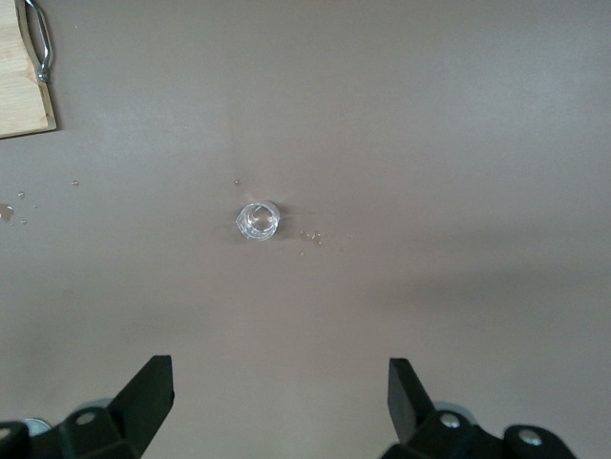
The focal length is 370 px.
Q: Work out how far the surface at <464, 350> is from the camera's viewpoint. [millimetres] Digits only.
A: 555
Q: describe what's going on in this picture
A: a robot gripper with two black fingers is above a plain greyish surface. a small clear glass object sits near the middle with a few drops of liquid around it. part of a wooden board with a handle shows in the top left corner.
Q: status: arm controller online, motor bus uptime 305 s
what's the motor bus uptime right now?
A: 305 s
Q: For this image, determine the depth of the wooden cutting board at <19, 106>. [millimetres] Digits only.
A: 483
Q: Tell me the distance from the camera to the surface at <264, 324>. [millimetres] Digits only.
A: 552
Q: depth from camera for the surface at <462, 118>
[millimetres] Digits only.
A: 493
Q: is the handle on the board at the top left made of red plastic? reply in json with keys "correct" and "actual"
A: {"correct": false, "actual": "the handle is shiny silver metal"}
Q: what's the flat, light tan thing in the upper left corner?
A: it looks like a wooden cutting board.
